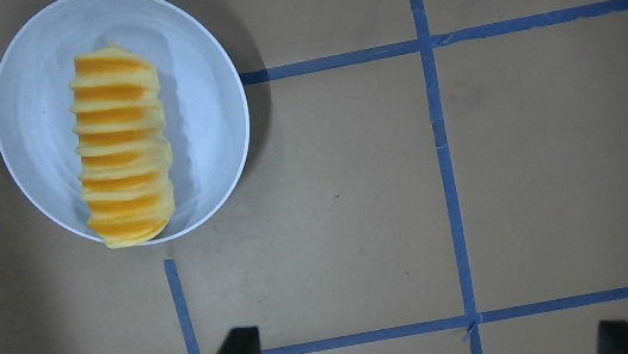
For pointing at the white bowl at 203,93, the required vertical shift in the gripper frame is up.
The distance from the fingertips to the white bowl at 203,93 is 34.2 centimeters.
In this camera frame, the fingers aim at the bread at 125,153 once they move up.
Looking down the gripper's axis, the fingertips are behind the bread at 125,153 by 25.5 centimeters.
